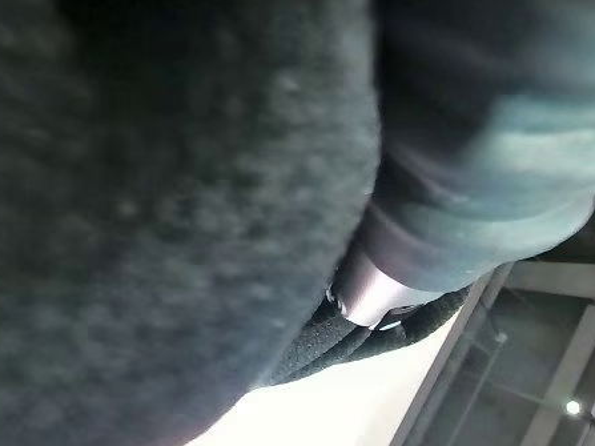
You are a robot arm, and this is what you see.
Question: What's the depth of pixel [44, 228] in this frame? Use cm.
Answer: 4.7 centimetres

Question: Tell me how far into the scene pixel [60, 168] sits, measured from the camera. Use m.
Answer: 0.049 metres

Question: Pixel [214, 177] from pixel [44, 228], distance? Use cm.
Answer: 2.2 centimetres

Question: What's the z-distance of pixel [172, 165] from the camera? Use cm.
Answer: 5.4 centimetres

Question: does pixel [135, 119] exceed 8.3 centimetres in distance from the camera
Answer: no

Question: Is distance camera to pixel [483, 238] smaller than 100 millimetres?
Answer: yes

